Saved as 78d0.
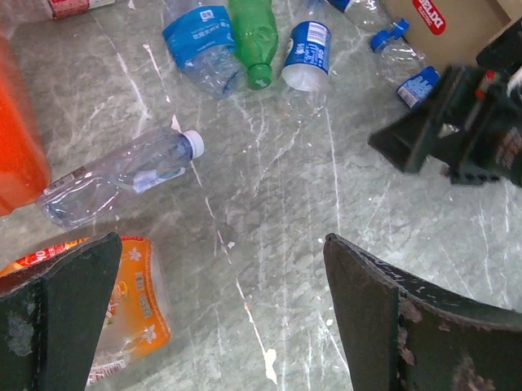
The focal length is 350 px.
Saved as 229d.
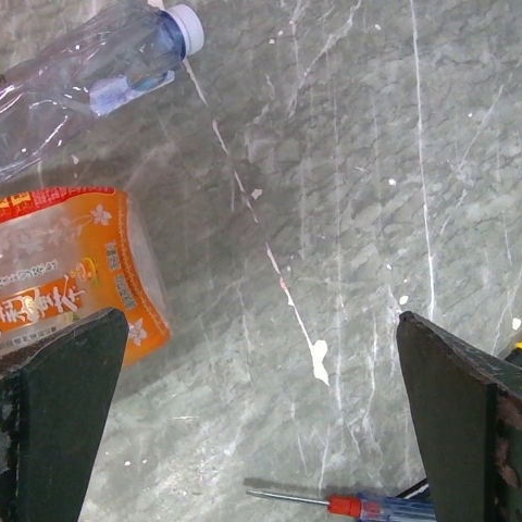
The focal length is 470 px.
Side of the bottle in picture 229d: left.
